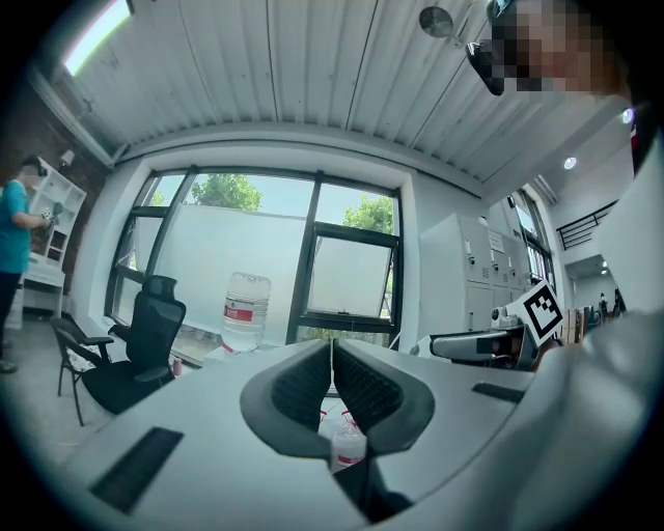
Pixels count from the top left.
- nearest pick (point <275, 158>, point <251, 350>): Point <251, 350>
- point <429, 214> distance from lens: 148 cm
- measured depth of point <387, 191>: 187 cm
